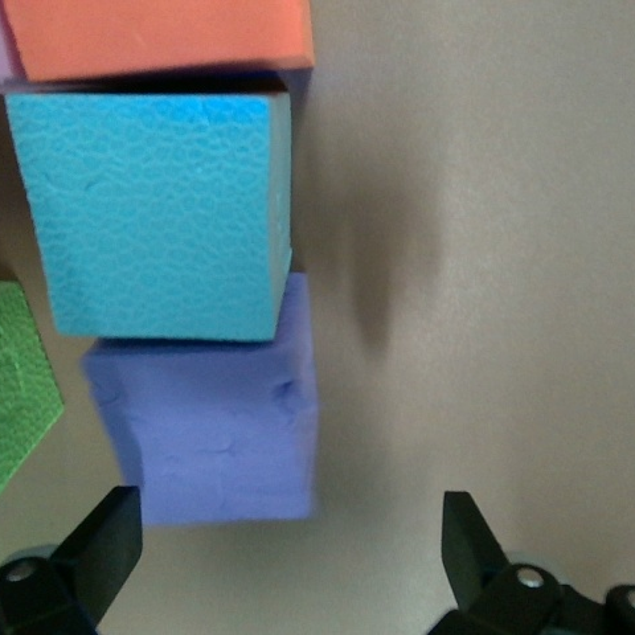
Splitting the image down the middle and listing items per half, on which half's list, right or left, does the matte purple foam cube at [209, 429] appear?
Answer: Left.
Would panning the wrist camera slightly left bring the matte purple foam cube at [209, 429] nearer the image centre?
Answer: Yes.
